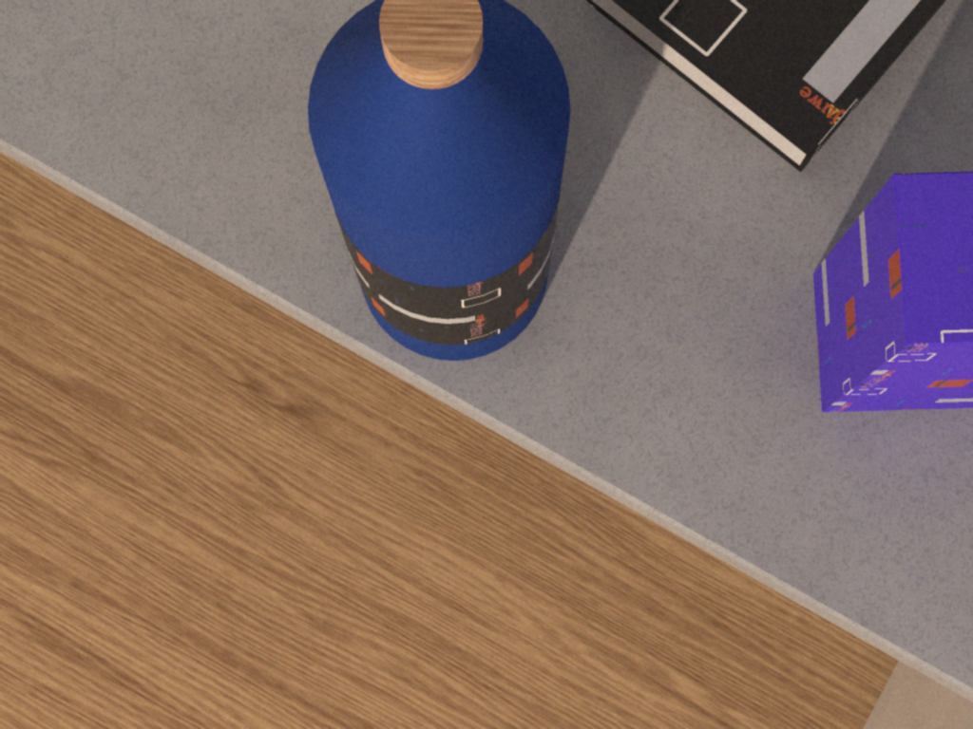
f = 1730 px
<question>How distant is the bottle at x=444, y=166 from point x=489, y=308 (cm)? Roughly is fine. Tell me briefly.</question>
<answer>Approximately 16cm.</answer>
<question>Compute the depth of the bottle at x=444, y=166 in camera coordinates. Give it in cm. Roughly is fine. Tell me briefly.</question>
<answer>It's 54cm away.</answer>
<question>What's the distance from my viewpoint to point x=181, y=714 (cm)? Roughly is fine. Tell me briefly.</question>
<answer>I'd estimate 138cm.</answer>
